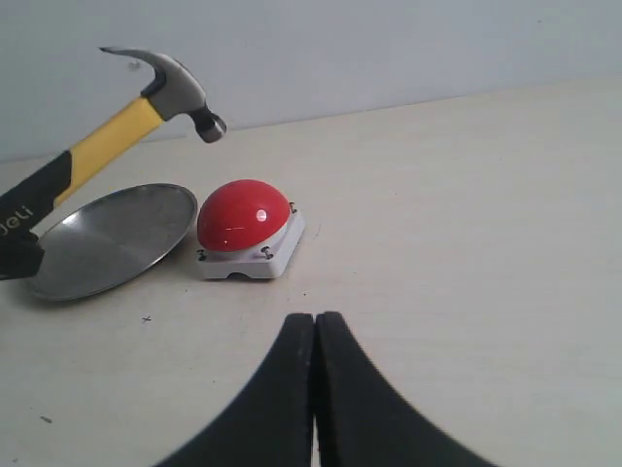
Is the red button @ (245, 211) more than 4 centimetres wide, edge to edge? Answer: yes
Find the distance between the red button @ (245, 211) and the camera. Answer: It's about 43.7 centimetres away.
